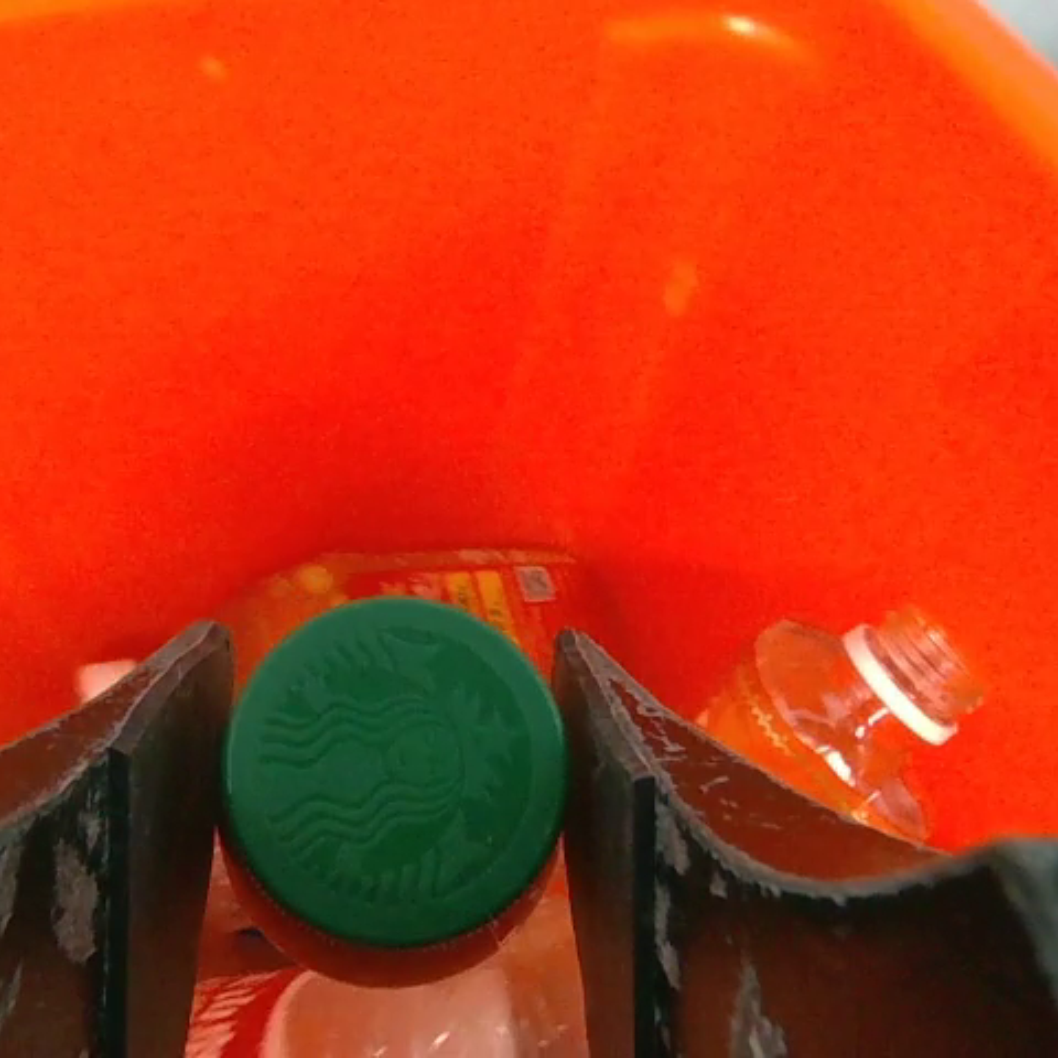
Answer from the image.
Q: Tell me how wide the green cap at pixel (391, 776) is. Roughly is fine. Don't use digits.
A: four centimetres
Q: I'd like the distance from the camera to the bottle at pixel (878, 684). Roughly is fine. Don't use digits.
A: twenty-two centimetres
